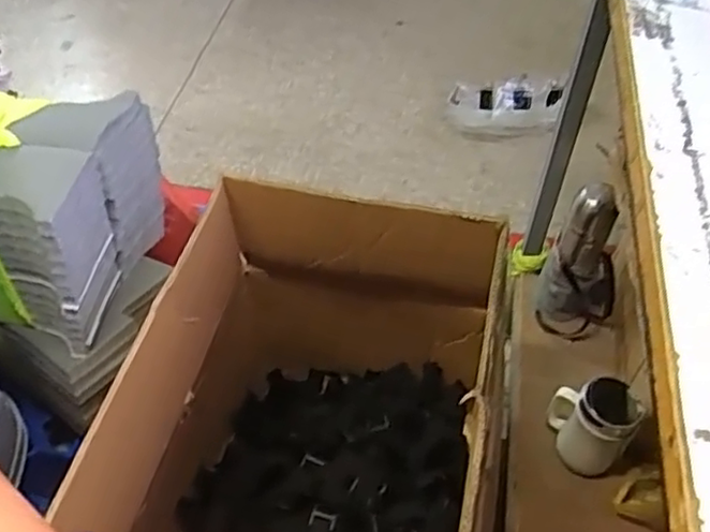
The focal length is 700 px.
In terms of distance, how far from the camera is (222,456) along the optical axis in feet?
3.381

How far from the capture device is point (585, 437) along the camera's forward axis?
2.983 feet

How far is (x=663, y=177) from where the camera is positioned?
0.481 meters

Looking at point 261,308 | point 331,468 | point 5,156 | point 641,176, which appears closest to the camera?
point 641,176

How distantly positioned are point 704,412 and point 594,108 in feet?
4.664

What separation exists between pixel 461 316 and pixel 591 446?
233mm

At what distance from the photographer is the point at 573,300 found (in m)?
1.101

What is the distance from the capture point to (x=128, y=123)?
85.7cm

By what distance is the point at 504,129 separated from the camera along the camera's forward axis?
5.459 feet

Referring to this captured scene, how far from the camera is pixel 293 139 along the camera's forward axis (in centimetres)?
166.7

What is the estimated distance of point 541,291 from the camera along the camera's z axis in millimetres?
1127

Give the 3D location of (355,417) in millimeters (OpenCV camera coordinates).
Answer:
(1, 204, 947)

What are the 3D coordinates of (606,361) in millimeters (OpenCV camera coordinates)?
(362, 138, 1018)

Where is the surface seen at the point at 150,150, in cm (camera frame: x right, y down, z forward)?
(-26.7, -15.1, 91.9)

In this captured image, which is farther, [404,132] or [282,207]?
[404,132]

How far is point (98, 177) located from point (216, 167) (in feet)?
2.622

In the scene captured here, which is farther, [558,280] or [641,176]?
[558,280]

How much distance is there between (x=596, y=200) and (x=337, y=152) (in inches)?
30.98

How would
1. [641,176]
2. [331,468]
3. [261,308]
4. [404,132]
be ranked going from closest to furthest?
[641,176], [331,468], [261,308], [404,132]

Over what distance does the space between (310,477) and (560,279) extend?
45.6cm

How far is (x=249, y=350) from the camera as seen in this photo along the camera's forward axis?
107.0cm

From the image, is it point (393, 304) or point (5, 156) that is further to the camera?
point (393, 304)

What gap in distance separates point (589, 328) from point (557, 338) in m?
0.054
